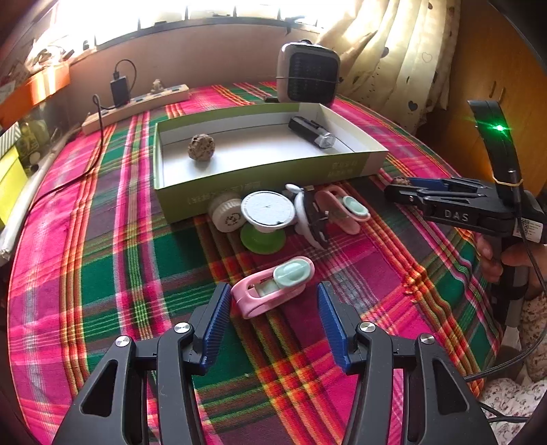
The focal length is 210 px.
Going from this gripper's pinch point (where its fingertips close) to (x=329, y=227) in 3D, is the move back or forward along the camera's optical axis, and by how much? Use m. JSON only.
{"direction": "forward", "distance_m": 0.039}

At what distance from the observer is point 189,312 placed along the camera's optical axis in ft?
0.38

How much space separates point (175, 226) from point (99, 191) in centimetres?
12.5

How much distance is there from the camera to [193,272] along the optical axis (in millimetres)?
134

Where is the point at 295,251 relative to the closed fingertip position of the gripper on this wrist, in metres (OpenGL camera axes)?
(0.017, 0.022, -0.022)

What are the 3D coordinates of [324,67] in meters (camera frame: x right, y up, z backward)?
(0.091, 0.294, -0.284)

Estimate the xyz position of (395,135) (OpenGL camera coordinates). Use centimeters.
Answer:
(25.1, 20.0, -34.7)

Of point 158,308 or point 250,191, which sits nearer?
point 158,308

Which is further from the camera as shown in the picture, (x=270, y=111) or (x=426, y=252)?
(x=270, y=111)

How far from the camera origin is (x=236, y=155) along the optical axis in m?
0.22

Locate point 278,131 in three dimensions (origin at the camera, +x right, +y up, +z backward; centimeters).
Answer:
(0.6, 14.0, -26.6)

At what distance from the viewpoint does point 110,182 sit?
18.3 cm

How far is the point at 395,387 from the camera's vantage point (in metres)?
0.09

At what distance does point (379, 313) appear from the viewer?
126 mm

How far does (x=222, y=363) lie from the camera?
101 millimetres

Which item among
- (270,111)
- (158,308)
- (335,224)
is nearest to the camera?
(158,308)

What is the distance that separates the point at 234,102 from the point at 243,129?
148 mm

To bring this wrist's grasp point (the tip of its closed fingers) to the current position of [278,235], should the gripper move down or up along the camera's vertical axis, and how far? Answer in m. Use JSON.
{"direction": "up", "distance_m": 0.033}

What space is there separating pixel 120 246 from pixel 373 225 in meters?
0.22

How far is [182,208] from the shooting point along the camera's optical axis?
5.77 inches

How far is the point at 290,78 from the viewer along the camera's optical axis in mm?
293

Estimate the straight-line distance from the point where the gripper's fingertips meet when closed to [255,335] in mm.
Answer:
33

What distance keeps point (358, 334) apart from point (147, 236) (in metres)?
0.16

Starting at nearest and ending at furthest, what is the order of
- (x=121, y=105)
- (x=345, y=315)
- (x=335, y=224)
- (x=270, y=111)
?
(x=345, y=315) → (x=335, y=224) → (x=270, y=111) → (x=121, y=105)

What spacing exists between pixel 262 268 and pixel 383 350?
0.10 m

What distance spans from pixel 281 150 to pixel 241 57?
0.49 metres

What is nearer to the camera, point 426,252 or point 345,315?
point 345,315
